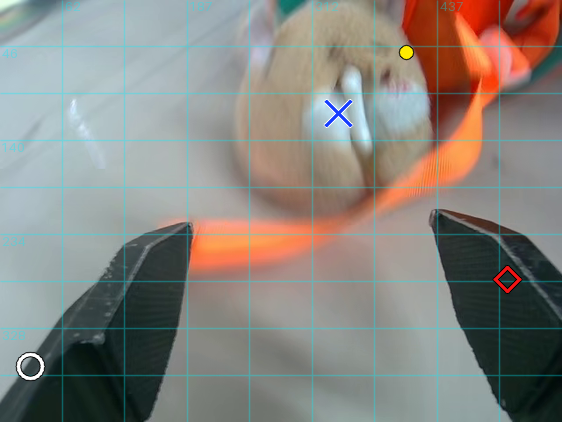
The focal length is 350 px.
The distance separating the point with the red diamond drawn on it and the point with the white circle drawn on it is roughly nine centimetres.
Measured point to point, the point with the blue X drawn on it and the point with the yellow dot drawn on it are four centimetres apart.
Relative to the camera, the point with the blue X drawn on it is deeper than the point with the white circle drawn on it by eight centimetres.
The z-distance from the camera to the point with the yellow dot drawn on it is thirteen centimetres.
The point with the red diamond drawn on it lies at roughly seven centimetres from the camera.
